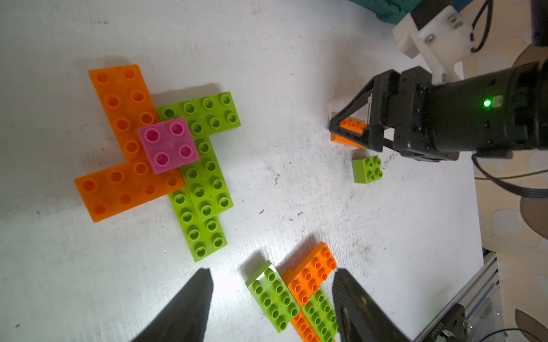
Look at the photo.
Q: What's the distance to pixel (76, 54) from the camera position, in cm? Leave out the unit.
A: 14.4
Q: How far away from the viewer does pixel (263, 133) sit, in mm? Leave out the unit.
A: 211
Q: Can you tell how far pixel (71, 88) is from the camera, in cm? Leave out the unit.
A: 14.3
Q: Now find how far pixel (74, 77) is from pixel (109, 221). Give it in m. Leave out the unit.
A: 0.106
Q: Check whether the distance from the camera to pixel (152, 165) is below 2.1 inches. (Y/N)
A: N
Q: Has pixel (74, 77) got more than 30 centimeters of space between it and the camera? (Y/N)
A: N
